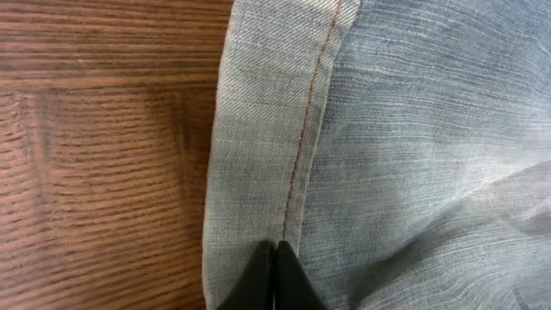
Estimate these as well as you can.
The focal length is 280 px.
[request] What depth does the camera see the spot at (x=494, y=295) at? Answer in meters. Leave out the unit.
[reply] 0.151
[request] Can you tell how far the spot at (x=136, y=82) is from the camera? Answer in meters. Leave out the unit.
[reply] 0.081
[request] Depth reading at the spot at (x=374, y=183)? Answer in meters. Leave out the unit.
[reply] 0.119
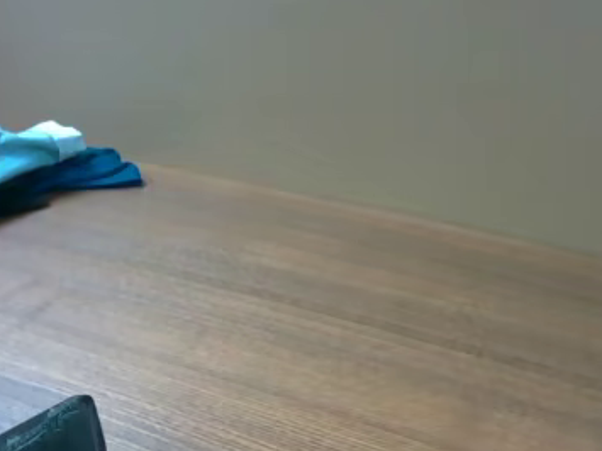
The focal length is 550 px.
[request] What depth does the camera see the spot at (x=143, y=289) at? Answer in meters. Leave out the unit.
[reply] 0.486
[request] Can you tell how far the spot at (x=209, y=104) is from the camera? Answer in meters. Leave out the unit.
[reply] 0.691
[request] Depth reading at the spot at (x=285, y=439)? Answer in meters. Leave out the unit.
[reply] 0.335
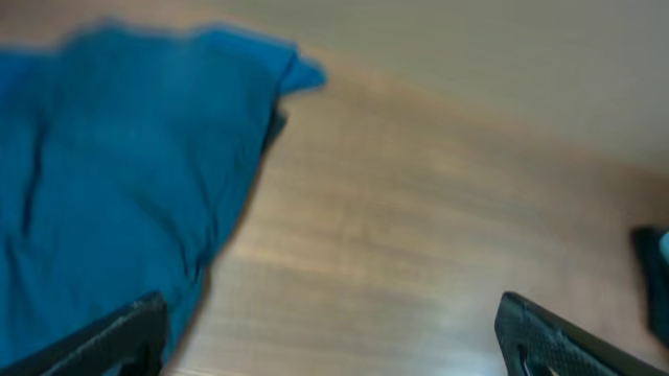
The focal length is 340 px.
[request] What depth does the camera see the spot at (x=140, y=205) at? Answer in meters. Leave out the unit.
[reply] 0.336
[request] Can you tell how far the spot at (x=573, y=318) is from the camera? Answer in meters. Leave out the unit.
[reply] 0.497
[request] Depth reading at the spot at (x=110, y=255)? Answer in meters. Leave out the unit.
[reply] 0.311
